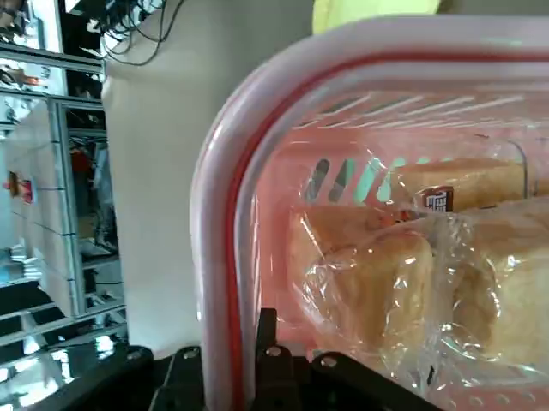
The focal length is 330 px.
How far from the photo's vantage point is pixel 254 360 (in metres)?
0.095

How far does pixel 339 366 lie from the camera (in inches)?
3.95

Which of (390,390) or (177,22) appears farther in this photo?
(177,22)

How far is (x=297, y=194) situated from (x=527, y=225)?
18.1 centimetres

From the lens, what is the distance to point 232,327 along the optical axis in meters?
0.090

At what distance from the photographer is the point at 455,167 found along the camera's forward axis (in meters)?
0.253

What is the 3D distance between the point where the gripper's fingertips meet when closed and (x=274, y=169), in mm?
113

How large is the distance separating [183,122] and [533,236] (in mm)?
758

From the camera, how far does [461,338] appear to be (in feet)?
0.835

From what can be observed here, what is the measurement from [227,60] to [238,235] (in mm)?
680

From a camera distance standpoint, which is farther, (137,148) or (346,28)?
(137,148)

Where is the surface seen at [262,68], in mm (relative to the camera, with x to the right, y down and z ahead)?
(-3, -34, 81)

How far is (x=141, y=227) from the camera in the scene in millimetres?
1078

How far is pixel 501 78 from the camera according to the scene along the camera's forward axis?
0.262ft

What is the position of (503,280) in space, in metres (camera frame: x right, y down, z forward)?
(0.180, 0.058, 0.260)

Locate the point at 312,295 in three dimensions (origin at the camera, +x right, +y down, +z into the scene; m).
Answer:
(0.030, 0.072, 0.267)

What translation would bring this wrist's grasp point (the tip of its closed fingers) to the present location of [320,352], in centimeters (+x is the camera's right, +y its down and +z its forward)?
(3.9, 4.6, 7.3)

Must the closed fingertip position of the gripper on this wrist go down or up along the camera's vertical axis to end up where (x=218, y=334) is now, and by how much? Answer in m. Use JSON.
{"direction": "up", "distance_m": 0.021}

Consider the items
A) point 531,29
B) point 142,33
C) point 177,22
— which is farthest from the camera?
point 142,33

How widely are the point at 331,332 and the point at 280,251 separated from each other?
0.074 m

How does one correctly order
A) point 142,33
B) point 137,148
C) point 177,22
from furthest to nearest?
point 137,148 > point 142,33 > point 177,22

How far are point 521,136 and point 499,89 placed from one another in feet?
0.632

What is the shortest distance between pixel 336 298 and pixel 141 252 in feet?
3.204

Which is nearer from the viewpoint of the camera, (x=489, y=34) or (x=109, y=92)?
(x=489, y=34)

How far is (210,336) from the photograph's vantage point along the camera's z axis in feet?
0.290

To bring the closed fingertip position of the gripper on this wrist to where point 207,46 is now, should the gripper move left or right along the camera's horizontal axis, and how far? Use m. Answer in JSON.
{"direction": "left", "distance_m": 0.143}

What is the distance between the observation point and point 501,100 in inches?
3.54
